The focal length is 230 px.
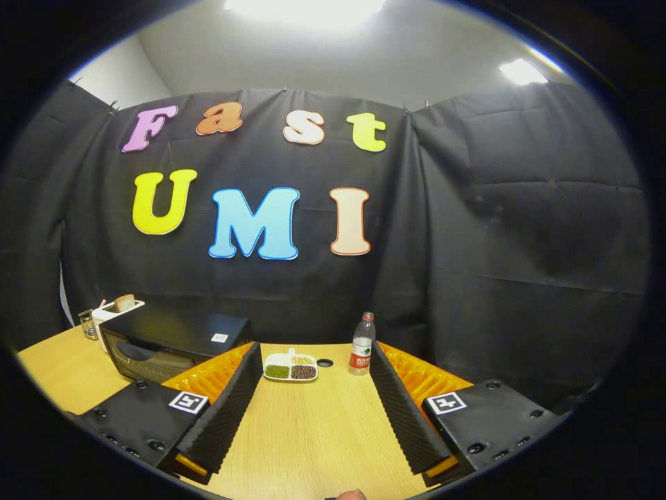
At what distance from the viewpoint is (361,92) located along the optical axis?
2.413 feet

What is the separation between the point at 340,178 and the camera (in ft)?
2.30

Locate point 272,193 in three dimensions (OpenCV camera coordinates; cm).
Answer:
(-17.9, -19.7, 65.1)

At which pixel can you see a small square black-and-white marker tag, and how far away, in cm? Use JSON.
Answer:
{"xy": [189, 401], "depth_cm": 5.5}

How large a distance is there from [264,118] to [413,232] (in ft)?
2.24

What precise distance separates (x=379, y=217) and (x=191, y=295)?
0.67 meters

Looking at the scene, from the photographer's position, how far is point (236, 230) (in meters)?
0.63

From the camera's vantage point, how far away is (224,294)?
0.62m

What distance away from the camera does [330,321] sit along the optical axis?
69.5 cm

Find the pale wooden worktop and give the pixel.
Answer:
(316, 430)

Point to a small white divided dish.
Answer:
(291, 367)

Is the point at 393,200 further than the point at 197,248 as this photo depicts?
Yes

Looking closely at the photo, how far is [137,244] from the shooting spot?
549mm

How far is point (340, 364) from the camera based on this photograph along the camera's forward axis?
466mm

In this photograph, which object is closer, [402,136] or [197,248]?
[197,248]

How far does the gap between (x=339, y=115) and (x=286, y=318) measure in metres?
0.83

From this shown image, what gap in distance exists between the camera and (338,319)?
701 millimetres

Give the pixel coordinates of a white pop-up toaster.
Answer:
[110,313]

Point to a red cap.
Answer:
(368, 317)

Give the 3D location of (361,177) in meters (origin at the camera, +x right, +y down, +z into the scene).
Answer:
(0.097, -0.276, 0.717)

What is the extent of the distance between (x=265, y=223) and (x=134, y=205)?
49.3 cm
